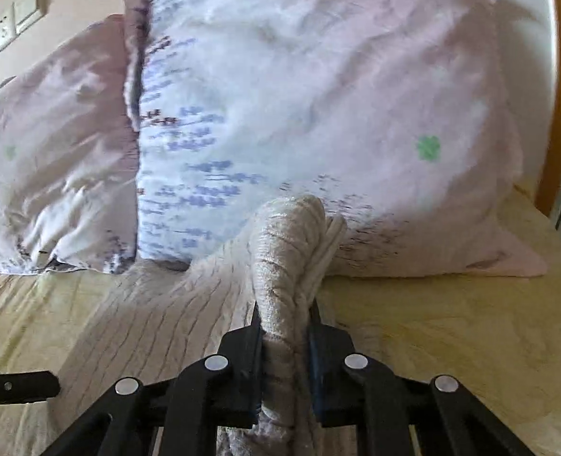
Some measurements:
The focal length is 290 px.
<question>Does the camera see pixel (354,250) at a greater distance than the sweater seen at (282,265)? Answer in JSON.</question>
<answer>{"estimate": true}</answer>
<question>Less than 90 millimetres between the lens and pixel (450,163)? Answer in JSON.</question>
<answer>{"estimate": false}</answer>
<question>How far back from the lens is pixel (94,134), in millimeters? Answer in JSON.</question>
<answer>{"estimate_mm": 298}</answer>
